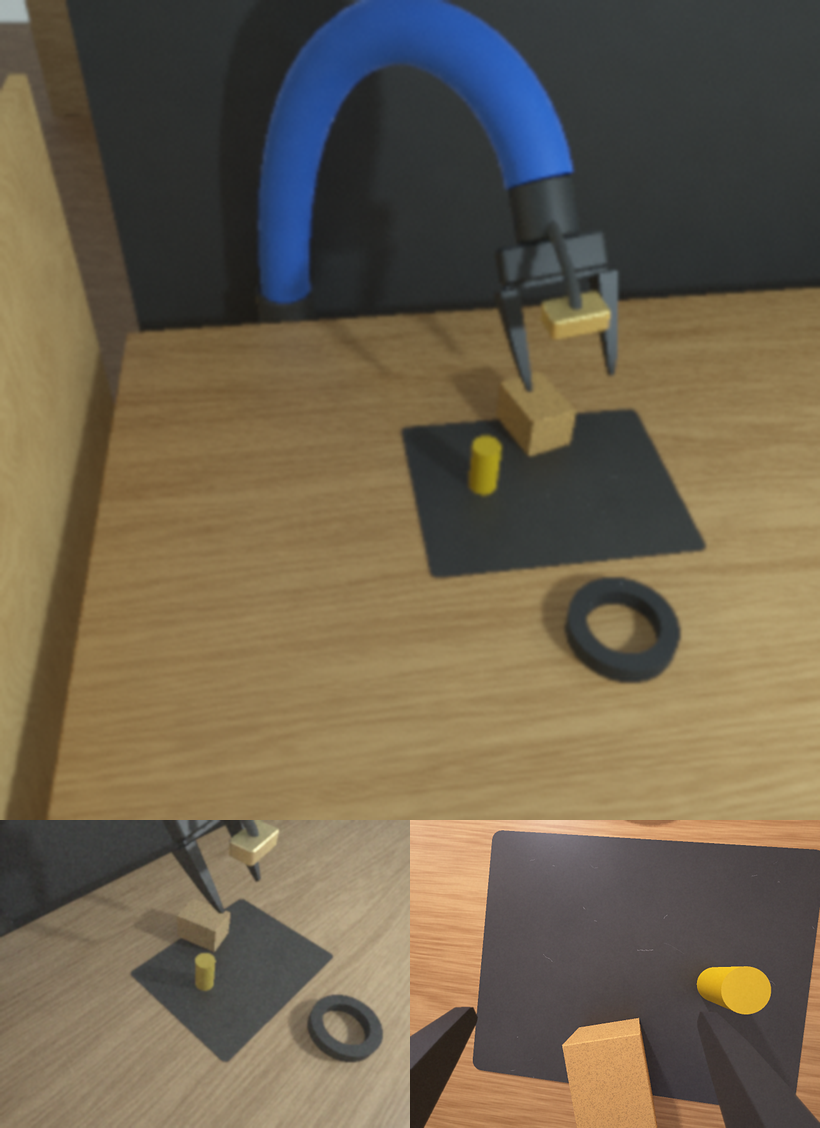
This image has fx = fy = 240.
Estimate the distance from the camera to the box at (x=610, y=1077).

18.2 centimeters

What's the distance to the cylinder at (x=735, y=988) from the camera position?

16.6 centimeters

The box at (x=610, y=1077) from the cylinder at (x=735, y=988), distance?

11.3 centimeters

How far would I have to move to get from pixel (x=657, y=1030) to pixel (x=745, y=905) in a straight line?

14.7 centimeters

